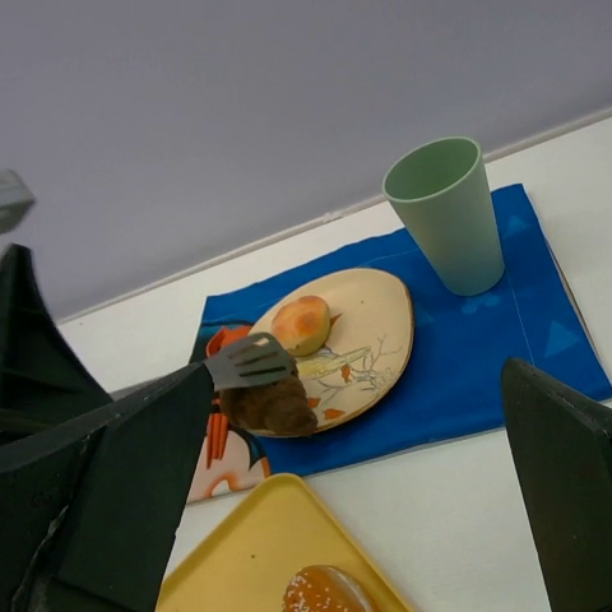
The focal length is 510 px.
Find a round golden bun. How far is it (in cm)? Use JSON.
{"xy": [304, 321], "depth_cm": 49.1}
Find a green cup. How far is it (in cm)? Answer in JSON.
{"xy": [450, 216], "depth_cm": 40.0}
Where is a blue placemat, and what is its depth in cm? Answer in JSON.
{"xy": [471, 371], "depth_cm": 41.3}
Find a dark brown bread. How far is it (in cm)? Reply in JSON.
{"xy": [268, 406], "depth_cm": 40.1}
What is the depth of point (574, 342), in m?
0.388
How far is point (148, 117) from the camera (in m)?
0.630
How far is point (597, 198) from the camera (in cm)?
49.6
